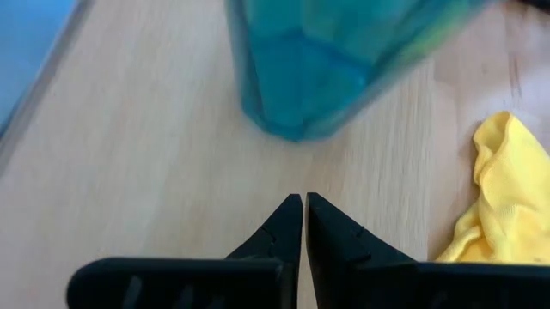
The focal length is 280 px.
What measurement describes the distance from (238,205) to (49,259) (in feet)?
0.245

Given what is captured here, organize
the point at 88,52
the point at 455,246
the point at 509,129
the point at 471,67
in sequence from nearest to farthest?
the point at 88,52 < the point at 455,246 < the point at 509,129 < the point at 471,67

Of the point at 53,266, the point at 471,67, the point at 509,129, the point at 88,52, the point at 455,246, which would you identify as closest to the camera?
the point at 53,266

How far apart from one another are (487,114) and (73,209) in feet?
1.541

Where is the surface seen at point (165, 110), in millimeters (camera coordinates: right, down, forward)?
(-53, -22, 131)

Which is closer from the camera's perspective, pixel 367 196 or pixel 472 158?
pixel 367 196

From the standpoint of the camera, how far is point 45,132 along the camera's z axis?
116 millimetres

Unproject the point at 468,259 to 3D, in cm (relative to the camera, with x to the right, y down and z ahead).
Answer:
(20.3, 10.9, 29.2)

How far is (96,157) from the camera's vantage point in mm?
119

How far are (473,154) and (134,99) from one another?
15.57 inches

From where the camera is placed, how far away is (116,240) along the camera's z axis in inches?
4.41

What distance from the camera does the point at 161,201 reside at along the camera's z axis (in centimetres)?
12.0

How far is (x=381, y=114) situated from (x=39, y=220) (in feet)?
0.557

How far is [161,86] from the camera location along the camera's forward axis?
0.440 feet

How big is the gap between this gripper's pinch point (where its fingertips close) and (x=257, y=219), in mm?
29

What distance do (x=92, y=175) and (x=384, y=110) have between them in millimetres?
152

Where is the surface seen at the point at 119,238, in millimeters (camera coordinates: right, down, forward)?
(-64, 33, 113)

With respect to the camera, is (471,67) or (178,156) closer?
(178,156)

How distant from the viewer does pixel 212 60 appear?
14.5 cm

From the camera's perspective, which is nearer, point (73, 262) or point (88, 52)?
point (73, 262)

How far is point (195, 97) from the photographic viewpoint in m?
0.137

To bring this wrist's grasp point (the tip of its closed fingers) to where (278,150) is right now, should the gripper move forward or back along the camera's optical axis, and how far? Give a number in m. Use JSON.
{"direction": "forward", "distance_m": 0.031}

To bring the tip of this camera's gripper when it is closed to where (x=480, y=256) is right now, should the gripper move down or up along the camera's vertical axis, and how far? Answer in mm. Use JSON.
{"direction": "down", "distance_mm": 85}

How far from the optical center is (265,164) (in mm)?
136

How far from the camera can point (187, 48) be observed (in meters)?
0.143

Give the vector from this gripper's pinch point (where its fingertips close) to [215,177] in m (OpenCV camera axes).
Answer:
(-0.039, -0.010, 0.019)

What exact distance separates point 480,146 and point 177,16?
14.75 inches
